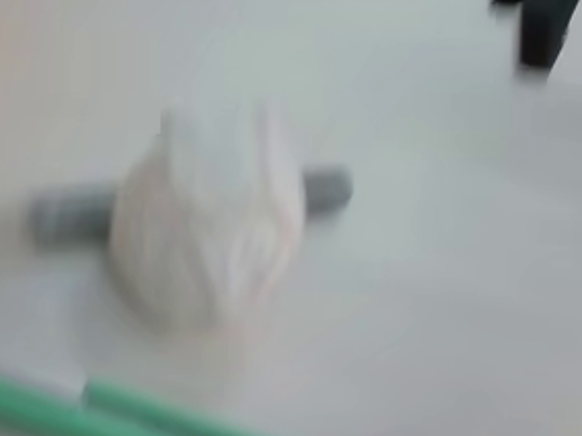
Which is closer to the camera if you compare the art knife and the glue? Tell me briefly. Answer: Should be the art knife.
Width across the paper ball, please. Tell me briefly. Answer: Somewhere near 5.1 cm.
In this picture, how far from the camera is the paper ball? Tell me briefly. Answer: Approximately 31.7 cm.
